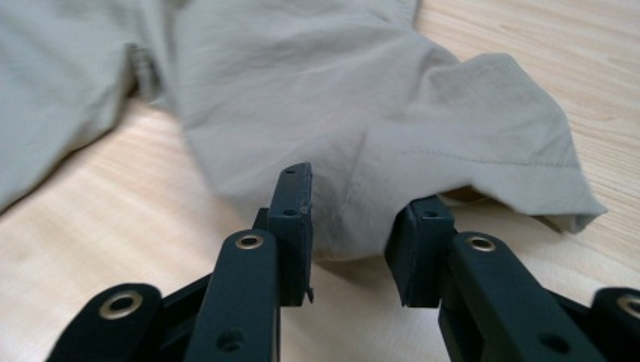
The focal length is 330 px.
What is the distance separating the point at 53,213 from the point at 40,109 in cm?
7.1

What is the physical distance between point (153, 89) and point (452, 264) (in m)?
0.198

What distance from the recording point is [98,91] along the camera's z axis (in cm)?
19.3

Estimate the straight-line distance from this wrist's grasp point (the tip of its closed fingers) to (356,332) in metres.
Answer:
0.062

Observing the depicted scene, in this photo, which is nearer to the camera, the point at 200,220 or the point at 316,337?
the point at 316,337

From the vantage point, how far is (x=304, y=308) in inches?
5.54

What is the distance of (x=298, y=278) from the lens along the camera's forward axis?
3.12 inches

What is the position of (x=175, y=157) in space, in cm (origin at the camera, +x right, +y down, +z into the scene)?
(-7.9, -1.3, 18.0)

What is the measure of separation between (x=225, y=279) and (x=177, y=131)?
0.492ft

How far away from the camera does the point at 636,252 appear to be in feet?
0.517

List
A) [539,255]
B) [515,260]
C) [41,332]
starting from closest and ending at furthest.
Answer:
[515,260] < [41,332] < [539,255]

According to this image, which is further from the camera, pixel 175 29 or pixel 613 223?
pixel 175 29

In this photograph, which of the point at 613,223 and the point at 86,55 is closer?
the point at 613,223

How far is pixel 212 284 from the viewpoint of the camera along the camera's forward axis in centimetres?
6.0

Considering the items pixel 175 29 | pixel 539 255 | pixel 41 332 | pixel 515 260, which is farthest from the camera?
pixel 175 29

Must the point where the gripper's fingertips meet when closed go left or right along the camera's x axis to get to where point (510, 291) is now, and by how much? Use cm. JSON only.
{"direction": "right", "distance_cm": 2.5}

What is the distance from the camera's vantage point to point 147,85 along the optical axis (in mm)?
199

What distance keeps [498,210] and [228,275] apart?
5.97 inches

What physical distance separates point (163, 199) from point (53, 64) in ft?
0.431

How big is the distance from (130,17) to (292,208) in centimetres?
22.8

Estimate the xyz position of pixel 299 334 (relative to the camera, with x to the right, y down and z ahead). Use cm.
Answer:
(-0.8, 6.4, 13.5)

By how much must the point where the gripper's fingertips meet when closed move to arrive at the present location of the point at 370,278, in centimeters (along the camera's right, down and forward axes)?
(1.4, 3.7, 3.5)

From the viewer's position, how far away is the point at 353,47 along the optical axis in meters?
0.193

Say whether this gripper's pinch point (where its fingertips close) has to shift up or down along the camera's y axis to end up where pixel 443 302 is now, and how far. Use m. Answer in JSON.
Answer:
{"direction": "down", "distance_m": 0.022}

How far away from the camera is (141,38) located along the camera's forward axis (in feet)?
0.710

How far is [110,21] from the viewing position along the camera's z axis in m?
0.232

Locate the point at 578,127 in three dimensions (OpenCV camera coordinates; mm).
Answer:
(158, -32, 198)
